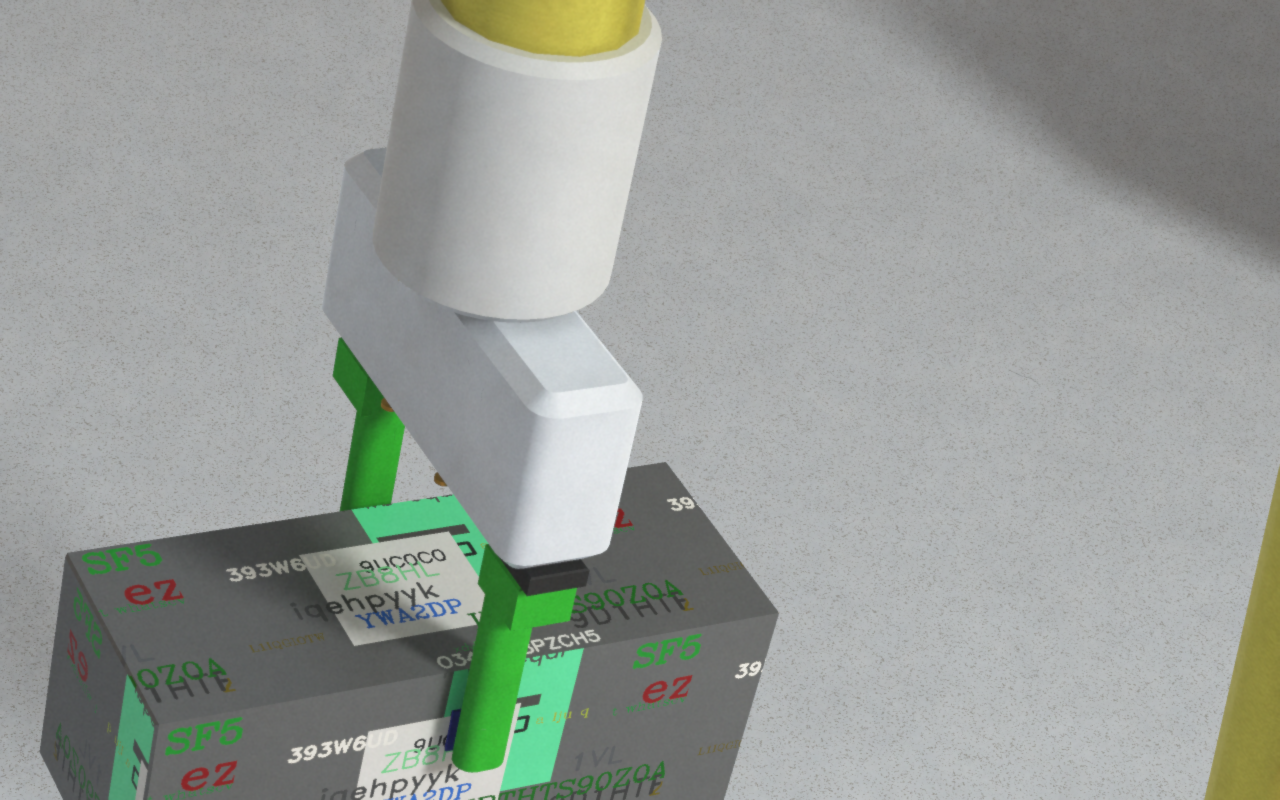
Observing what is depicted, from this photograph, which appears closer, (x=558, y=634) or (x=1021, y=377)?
(x=558, y=634)

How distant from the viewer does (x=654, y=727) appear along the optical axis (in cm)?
92.4

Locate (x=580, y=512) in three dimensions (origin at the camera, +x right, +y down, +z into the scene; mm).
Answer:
(-15, 28, 820)

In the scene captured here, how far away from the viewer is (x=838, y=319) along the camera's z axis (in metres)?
1.709

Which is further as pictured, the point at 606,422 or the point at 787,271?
the point at 787,271

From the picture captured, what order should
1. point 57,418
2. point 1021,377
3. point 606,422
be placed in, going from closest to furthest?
point 606,422
point 57,418
point 1021,377

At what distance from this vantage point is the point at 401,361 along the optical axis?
859mm

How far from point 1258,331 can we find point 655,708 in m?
0.921

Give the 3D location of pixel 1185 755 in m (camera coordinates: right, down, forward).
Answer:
(0.241, 0.157, 1.457)

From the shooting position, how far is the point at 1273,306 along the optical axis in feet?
5.891

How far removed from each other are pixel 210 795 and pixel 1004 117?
114.7 centimetres

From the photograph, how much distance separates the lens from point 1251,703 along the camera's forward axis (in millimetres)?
958

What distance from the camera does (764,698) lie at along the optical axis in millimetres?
1440

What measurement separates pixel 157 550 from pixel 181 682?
0.053m

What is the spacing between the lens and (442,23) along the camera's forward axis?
2.577 ft

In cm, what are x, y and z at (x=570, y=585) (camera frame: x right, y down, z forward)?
(-1.8, 4.7, 83.4)

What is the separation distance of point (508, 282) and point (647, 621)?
0.441ft

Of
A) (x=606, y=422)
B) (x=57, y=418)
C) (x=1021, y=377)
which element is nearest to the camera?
(x=606, y=422)

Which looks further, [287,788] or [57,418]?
[57,418]

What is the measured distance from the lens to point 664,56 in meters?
1.915

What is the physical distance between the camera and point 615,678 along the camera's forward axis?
2.963 feet

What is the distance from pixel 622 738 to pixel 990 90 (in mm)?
1086

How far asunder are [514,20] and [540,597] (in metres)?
0.152
